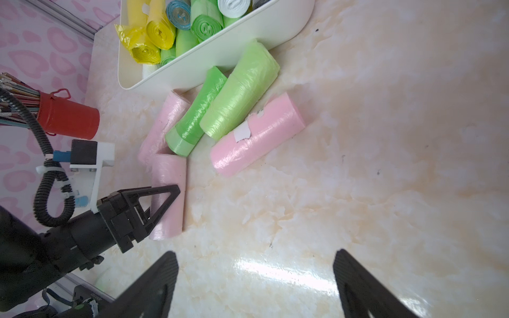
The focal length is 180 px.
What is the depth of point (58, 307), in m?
0.47
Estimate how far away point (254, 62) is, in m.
0.24
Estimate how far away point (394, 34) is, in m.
0.21
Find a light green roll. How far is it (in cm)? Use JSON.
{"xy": [168, 54], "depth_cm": 33.0}
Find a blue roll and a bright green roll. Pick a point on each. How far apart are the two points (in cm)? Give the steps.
Blue roll: at (174, 12), depth ≈ 28.0 cm
Bright green roll: at (207, 24), depth ≈ 25.0 cm
Difference in the image plane ≈ 7.2 cm
Depth difference = 28.0 − 25.0 = 3.0 cm
Straight-line distance = √(difference in the image plane² + depth difference²) = √(7.2² + 3.0²) = 7.8 cm
